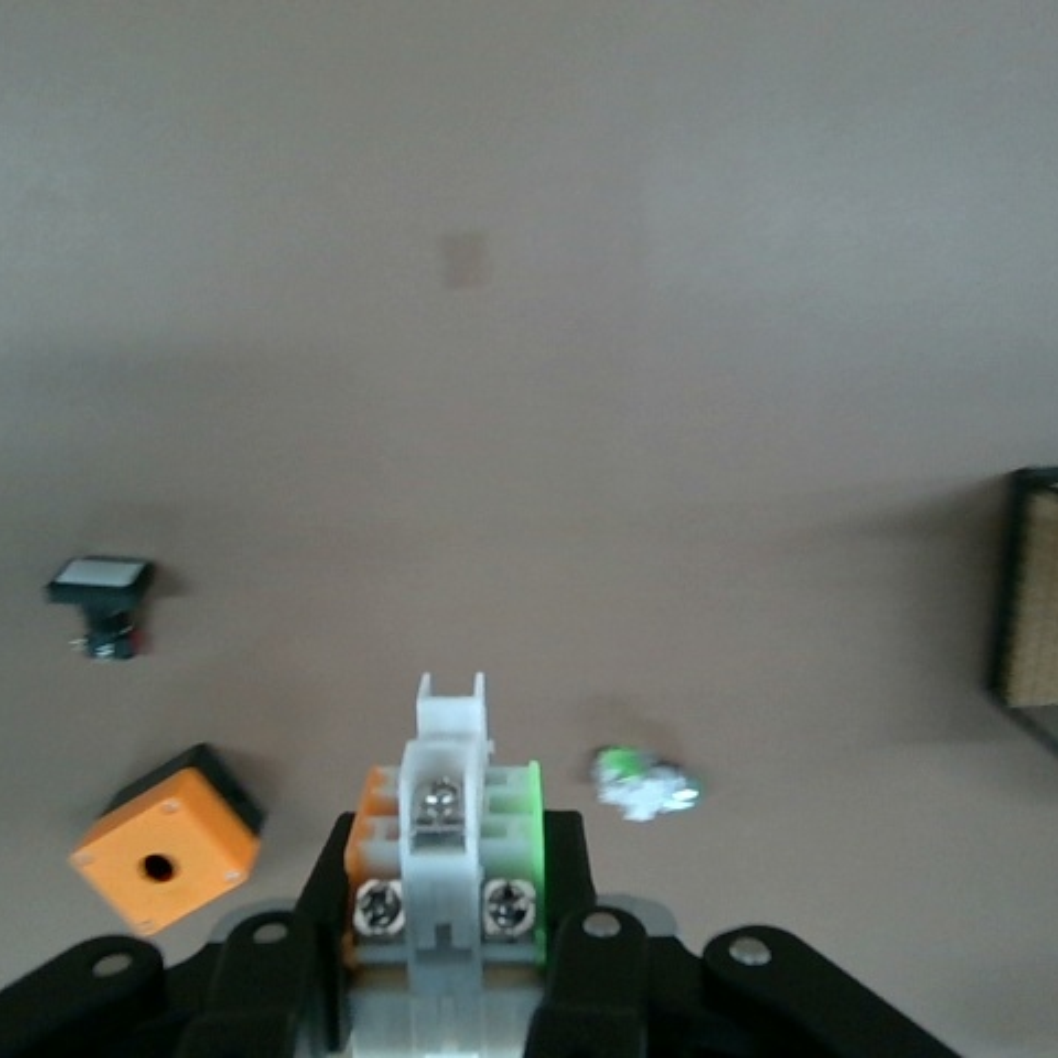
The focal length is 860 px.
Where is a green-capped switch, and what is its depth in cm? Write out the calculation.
Position in the image: (644, 781)
Opposite edges: (591, 764), (688, 808)
Apparent span = √((688 − 591)² + (808 − 764)²) = 107 px
Actual span ≈ 6.8 cm
Distance = focal length × actual span ÷ apparent span = 860 × 6.8 ÷ 107 = 54.7 cm
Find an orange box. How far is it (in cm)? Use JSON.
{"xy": [166, 838], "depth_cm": 49.3}
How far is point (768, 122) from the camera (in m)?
0.452
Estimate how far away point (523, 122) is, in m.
0.446
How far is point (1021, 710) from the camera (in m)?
0.545
